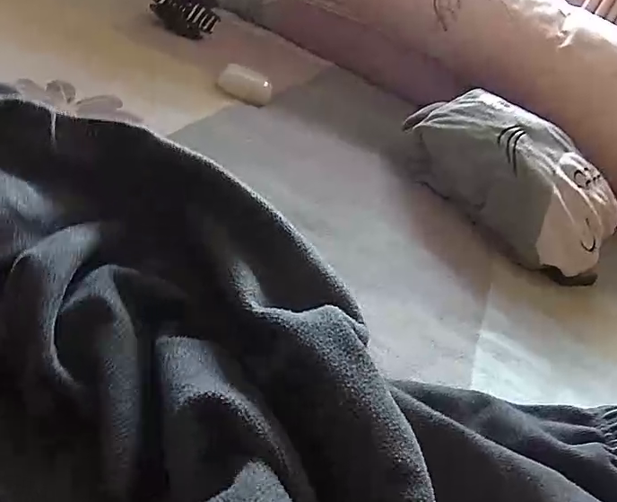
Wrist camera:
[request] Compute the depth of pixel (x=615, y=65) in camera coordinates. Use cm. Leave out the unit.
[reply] 77.4
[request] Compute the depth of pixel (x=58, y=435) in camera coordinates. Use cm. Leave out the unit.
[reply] 18.0
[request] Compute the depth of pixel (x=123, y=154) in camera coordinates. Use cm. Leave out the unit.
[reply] 20.9
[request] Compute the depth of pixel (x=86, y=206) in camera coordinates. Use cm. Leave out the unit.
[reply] 20.5
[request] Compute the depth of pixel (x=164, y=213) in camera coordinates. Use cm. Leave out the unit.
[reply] 20.1
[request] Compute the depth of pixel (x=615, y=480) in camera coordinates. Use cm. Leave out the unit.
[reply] 28.4
